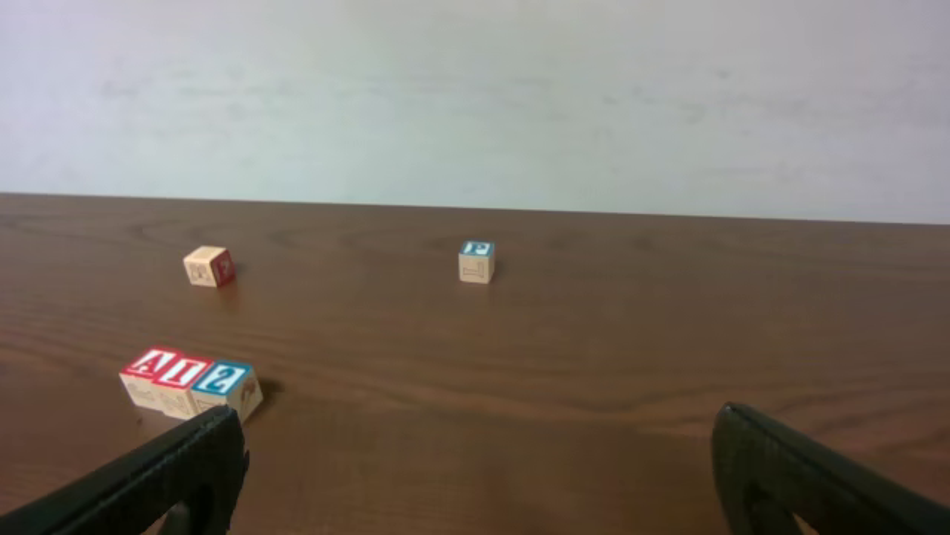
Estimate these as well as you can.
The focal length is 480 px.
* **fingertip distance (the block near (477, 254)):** 36.8 cm
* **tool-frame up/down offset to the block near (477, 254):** 11.0 cm down
